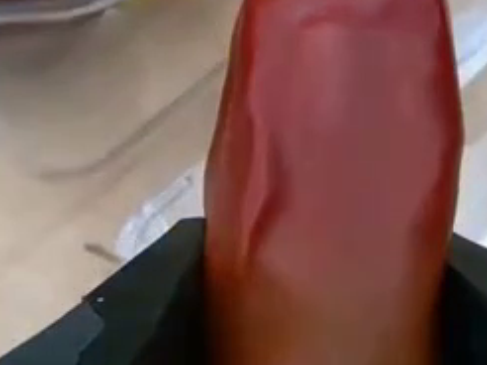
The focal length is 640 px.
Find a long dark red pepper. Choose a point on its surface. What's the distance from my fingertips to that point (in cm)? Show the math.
Where the fingertips would meet: at (296, 255), depth ≈ 11.0 cm
Long dark red pepper: at (339, 137), depth ≈ 8.4 cm
Forward = object depth − fingertip depth = 8.4 − 11.0 = -2.6 cm
Right of the fingertips ≈ 0.3 cm
Down from the fingertips ≈ -2.0 cm
Total distance = √(forward² + right² + down²) = √((-2.6)² + 0.3² + (-2.0)²) = 3.3 cm
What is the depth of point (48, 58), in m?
0.229
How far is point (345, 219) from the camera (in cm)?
8.1
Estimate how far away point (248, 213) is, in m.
0.083
